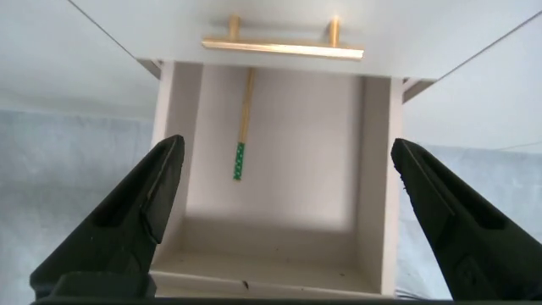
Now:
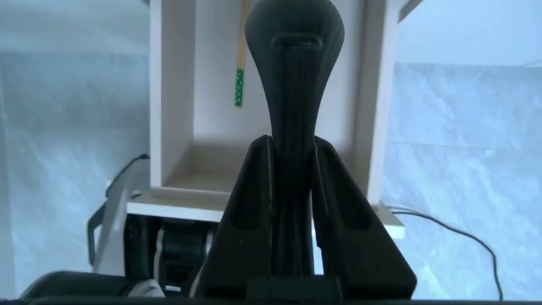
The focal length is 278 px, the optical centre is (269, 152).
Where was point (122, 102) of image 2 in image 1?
[106, 166]
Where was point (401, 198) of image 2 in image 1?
[398, 279]
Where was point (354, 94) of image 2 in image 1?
[356, 172]
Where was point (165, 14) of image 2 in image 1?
[174, 87]
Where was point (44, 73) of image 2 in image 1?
[26, 132]
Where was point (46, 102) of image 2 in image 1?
[21, 162]
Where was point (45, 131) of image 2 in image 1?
[11, 194]
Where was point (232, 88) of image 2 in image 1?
[232, 160]
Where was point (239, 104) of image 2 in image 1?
[238, 178]
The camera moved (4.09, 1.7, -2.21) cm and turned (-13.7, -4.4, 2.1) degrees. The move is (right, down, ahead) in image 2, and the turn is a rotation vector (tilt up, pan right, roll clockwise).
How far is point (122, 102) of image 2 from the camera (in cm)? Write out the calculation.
Same point in image 1: (106, 166)
Lens distortion: small
Corrected for the turn = (106, 166) rotated by (13.7, 4.4, -2.1) degrees = (131, 105)
Shift in x = 131 - 122 = 9 px, too small to triangulate
Estimated depth ≈ 94.6 cm
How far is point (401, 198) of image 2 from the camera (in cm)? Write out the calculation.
Same point in image 1: (398, 279)
Lens distortion: small
Corrected for the turn = (398, 279) rotated by (13.7, 4.4, -2.1) degrees = (417, 204)
Shift in x = 417 - 401 = 16 px
Pixels from centre = 417 - 269 = 148 px
Depth = (focal length × move right - pixels from centre × move ahead) / shift = (278 × 4.09 - 148 × (-2.21)) / 16 = (1137.02 - (-327.08)) / 16 = 1464.1 / 16 = 91.5 cm
